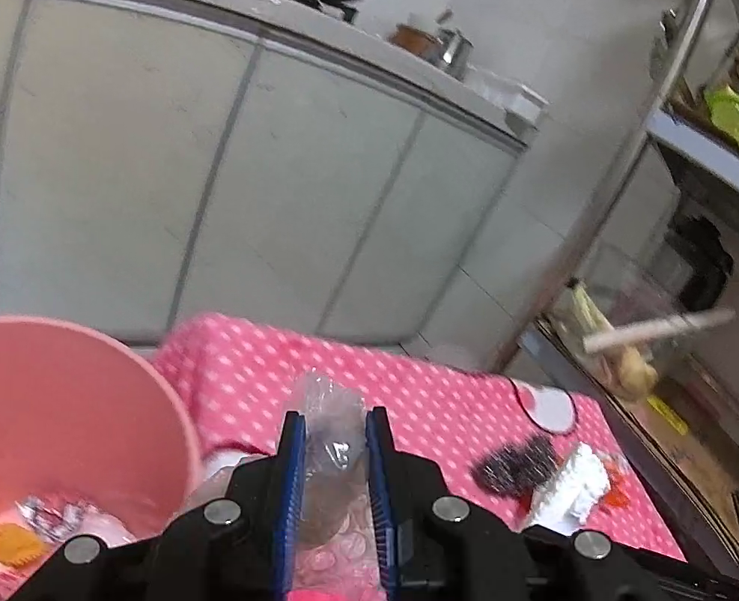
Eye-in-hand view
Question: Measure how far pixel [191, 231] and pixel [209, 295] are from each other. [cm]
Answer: The distance from pixel [191, 231] to pixel [209, 295] is 16.8 cm.

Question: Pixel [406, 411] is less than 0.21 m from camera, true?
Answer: No.

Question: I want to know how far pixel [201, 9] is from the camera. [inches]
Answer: Pixel [201, 9] sits 22.8 in from the camera.

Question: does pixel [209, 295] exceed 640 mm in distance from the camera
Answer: Yes.

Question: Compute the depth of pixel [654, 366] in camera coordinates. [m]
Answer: In this image, the depth of pixel [654, 366] is roughly 0.615 m.

